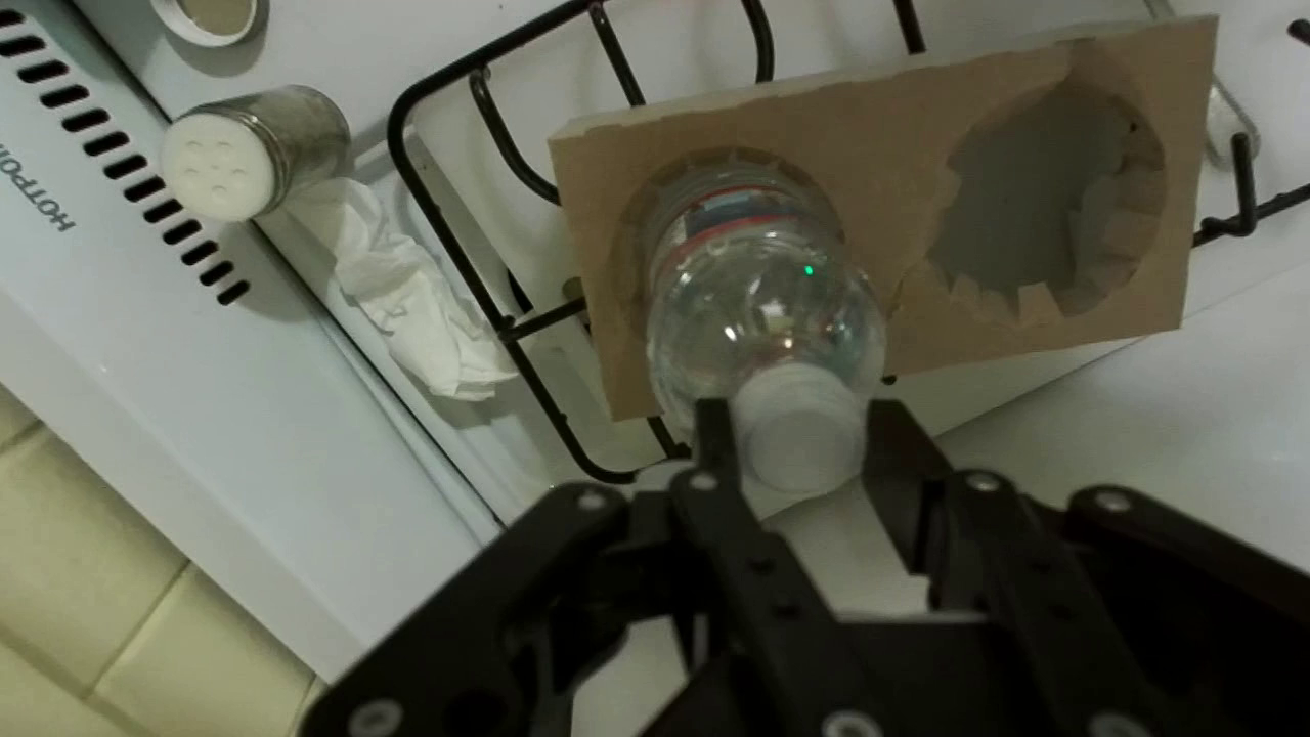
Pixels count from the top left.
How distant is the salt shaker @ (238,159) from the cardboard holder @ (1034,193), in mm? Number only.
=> 284
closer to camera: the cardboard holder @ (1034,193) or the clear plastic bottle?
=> clear plastic bottle
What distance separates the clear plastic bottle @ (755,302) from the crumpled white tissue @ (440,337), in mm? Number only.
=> 247
